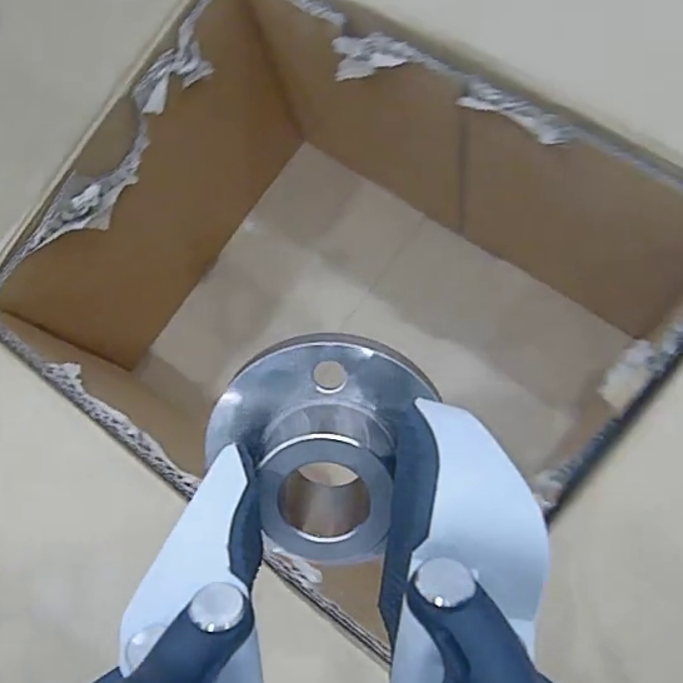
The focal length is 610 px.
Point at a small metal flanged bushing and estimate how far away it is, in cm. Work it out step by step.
Position in the image: (309, 405)
Edge pixels: (274, 543), (350, 336)
Span in pixels = sqrt((350 - 274)**2 + (543 - 336)**2) = 221 px
Physical span ~ 4.7 cm
Depth = focal length * physical span / span in pixels = 610 * 4.7 / 221 = 13.0 cm
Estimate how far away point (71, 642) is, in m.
0.27
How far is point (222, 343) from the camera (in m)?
0.46
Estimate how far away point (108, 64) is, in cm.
30.7
